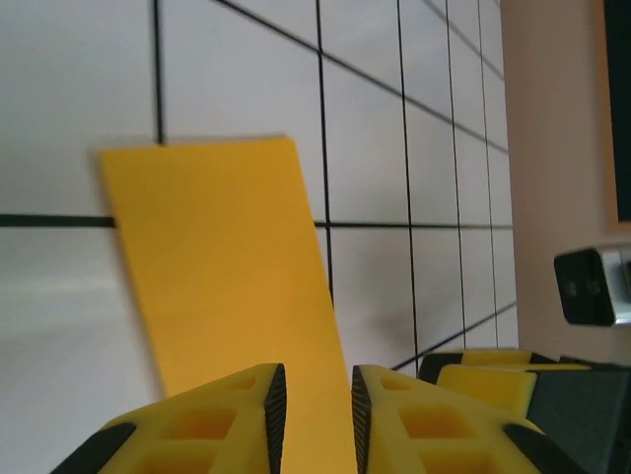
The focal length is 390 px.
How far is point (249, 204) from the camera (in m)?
0.180
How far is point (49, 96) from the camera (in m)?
0.121
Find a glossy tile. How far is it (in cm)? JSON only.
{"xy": [365, 116], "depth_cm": 25.9}
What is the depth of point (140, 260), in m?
0.140
